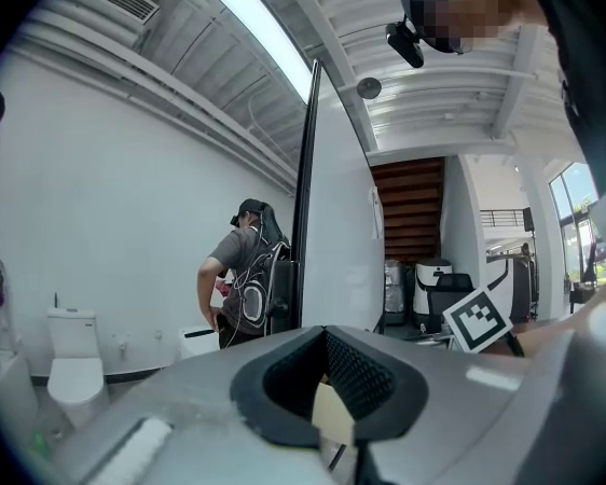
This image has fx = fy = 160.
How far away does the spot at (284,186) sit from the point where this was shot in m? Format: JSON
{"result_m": 2.85}
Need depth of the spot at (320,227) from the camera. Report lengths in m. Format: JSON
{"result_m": 0.27}
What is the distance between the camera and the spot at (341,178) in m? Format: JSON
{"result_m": 0.38}
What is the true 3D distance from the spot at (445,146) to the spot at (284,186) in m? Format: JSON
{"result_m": 2.52}
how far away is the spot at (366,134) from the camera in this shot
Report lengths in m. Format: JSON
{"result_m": 1.60}
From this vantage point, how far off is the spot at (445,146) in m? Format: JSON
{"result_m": 1.35}
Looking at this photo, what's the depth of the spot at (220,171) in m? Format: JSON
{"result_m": 1.99}
